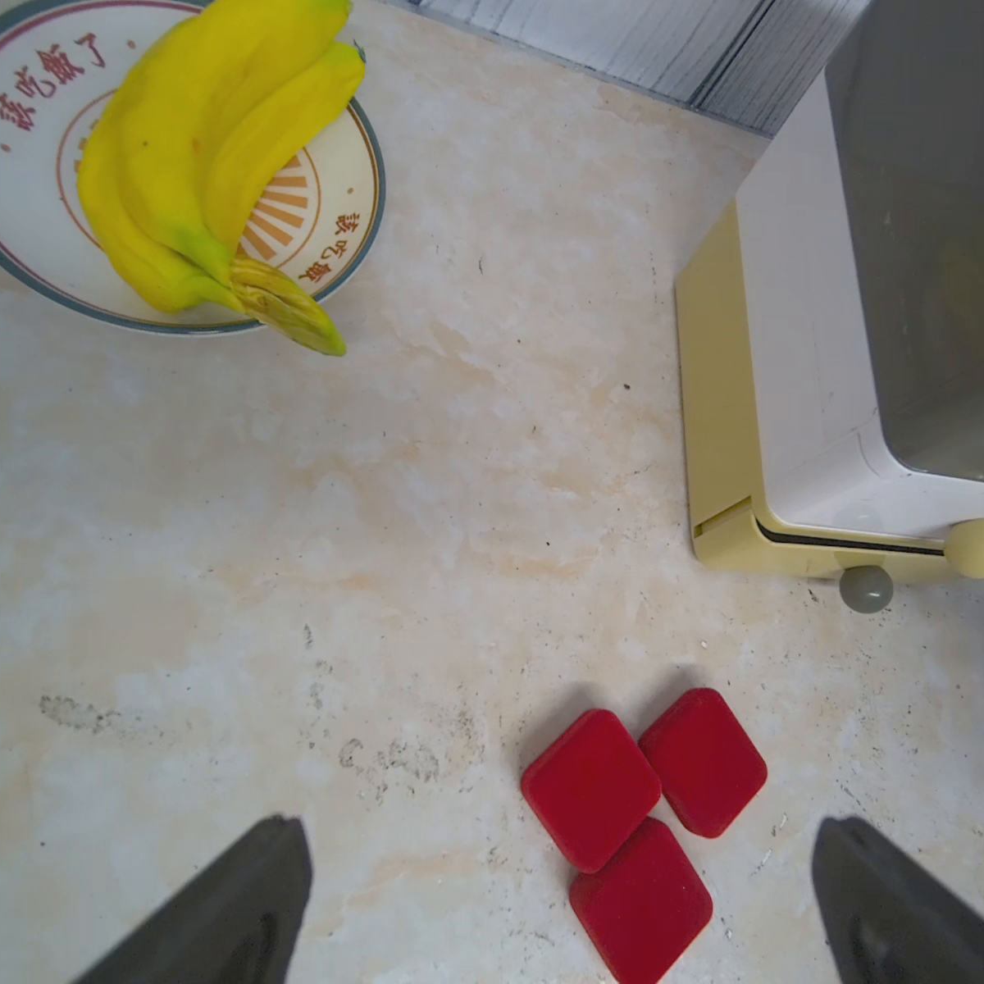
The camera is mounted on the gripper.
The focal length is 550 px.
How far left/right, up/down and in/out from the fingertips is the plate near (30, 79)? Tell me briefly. Estimate: 26.0 cm left, 14.9 cm up and 28.1 cm forward.
